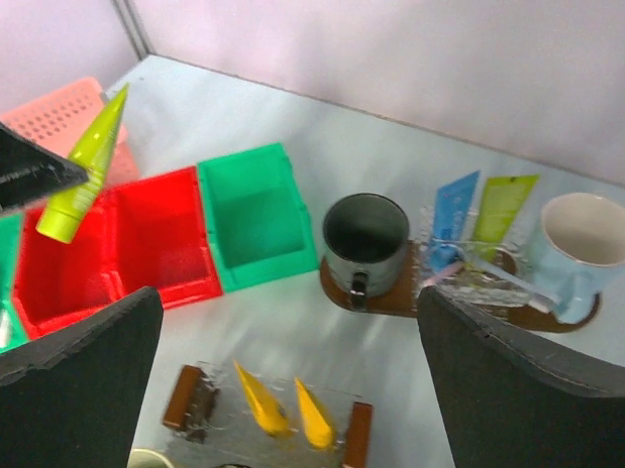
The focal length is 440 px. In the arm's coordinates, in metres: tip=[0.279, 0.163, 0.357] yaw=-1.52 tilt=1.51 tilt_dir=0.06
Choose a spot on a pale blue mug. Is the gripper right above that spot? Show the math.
Pale blue mug: pixel (584, 246)
Where the gripper would land: (344, 448)
Gap right in the image ≈ 0.244 m
Gap up in the image ≈ 0.166 m
Image right, in the arm's axes = (cos(yaw), sin(yaw)) = (cos(-1.52), sin(-1.52)) = (0.051, -0.999)
Image up, in the arm's axes = (-sin(yaw), cos(yaw)) = (0.999, 0.051)
Move = gap right * image right + gap up * image up = 0.244 * (0.051, -0.999) + 0.166 * (0.999, 0.051) = (0.178, -0.235) m
Target = tip + move = (0.279, 0.163) + (0.178, -0.235) = (0.457, -0.072) m
Length of the move = sqrt(0.178^2 + (-0.235)^2) = 0.295 m
Lined up (within 0.02 m)? 0.295 >= 0.02, so no
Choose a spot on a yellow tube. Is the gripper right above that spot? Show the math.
Yellow tube: pixel (70, 204)
Where the gripper would land: (344, 448)
Gap right in the image ≈ -0.205 m
Gap up in the image ≈ 0.167 m
Image right, in the arm's axes = (cos(yaw), sin(yaw)) = (cos(-1.52), sin(-1.52)) = (0.051, -0.999)
Image up, in the arm's axes = (-sin(yaw), cos(yaw)) = (0.999, 0.051)
Move = gap right * image right + gap up * image up = -0.205 * (0.051, -0.999) + 0.167 * (0.999, 0.051) = (0.156, 0.213) m
Target = tip + move = (0.279, 0.163) + (0.156, 0.213) = (0.435, 0.376) m
Length of the move = sqrt(0.156^2 + 0.213^2) = 0.264 m
Lined up (within 0.02 m)? 0.264 >= 0.02, so no
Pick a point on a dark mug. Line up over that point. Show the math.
Dark mug: pixel (365, 227)
Where the gripper would land: (344, 448)
Gap right in the image ≈ 0.041 m
Gap up in the image ≈ 0.237 m
Image right, in the arm's axes = (cos(yaw), sin(yaw)) = (cos(-1.52), sin(-1.52)) = (0.051, -0.999)
Image up, in the arm's axes = (-sin(yaw), cos(yaw)) = (0.999, 0.051)
Move = gap right * image right + gap up * image up = 0.041 * (0.051, -0.999) + 0.237 * (0.999, 0.051) = (0.239, -0.029) m
Target = tip + move = (0.279, 0.163) + (0.239, -0.029) = (0.518, 0.134) m
Length of the move = sqrt(0.239^2 + (-0.029)^2) = 0.241 m
Already lined up (within 0.02 m)? 0.241 >= 0.02, so no
